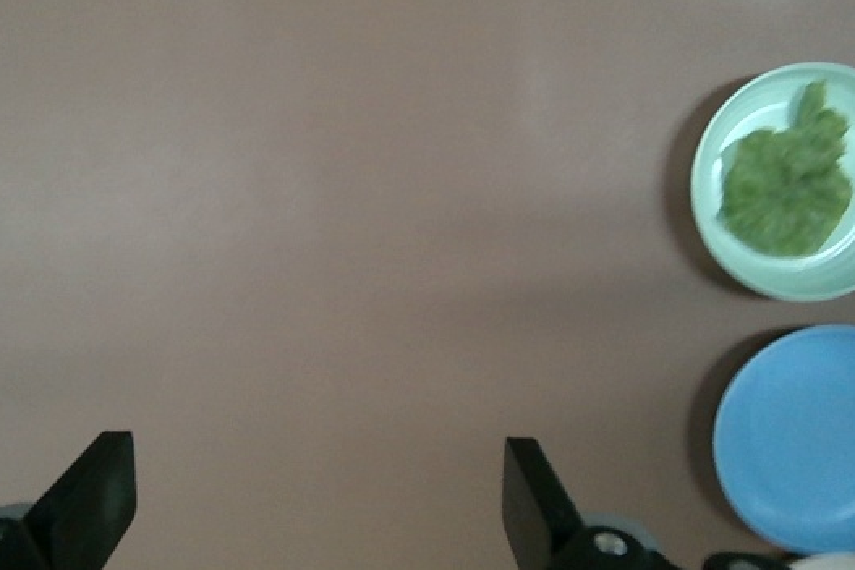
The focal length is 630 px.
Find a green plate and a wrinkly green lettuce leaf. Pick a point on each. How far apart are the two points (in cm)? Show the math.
Green plate: at (831, 272), depth ≈ 53.4 cm
Wrinkly green lettuce leaf: at (784, 187), depth ≈ 53.4 cm
Offset in the image plane ≈ 8.4 cm
Depth offset = 53.4 - 53.4 = 0.0 cm
Straight-line distance = √(offset in the image plane² + depth offset²) = √(8.4² + 0.0²) = 8.4 cm
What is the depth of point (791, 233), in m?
0.535
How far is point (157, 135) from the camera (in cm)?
54.7
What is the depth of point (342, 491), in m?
0.559
